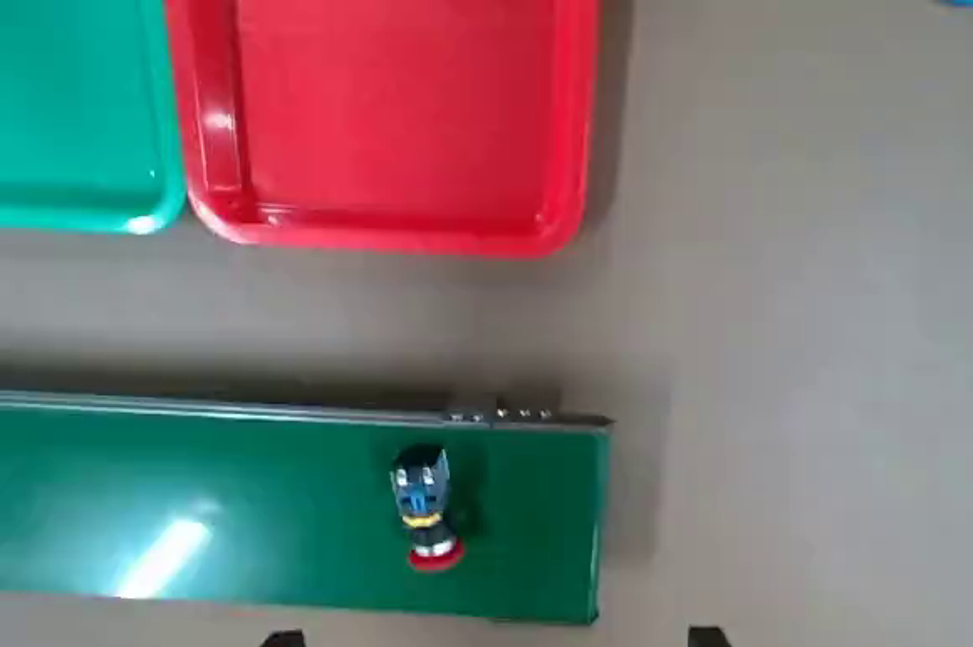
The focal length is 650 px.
### Is the conveyor at (302, 564) leftward or rightward of the gripper?
left

